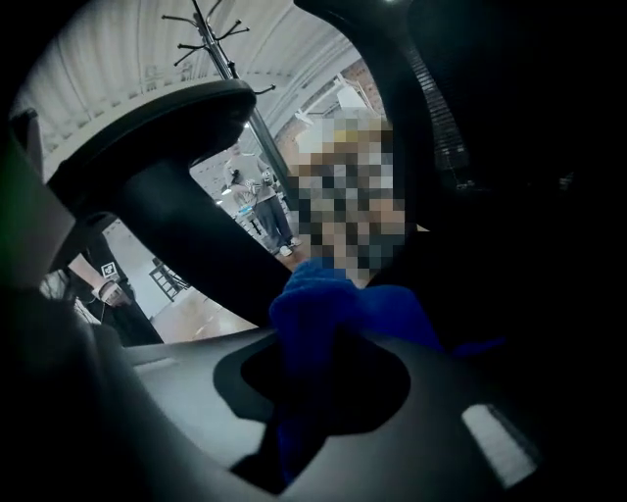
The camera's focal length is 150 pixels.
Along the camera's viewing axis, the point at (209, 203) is 0.093 meters out.
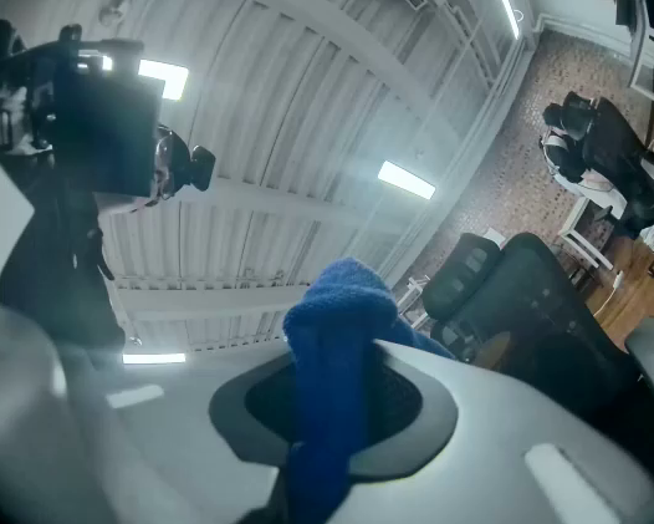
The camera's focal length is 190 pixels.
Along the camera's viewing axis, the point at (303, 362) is 0.085 meters out.
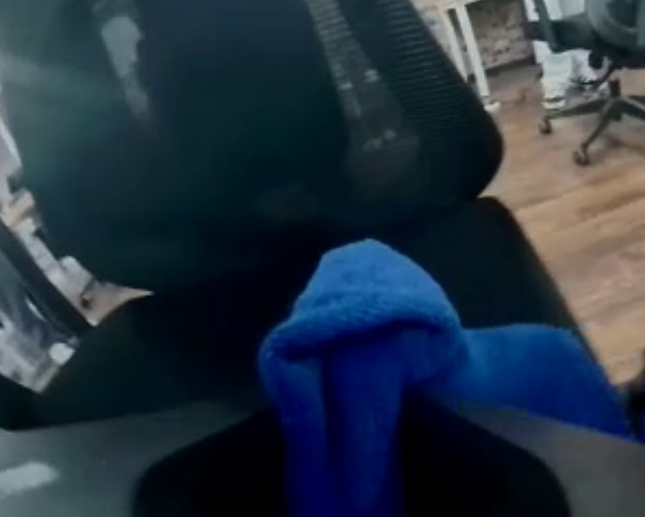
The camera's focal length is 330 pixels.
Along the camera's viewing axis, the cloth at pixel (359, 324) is 0.085 meters out.
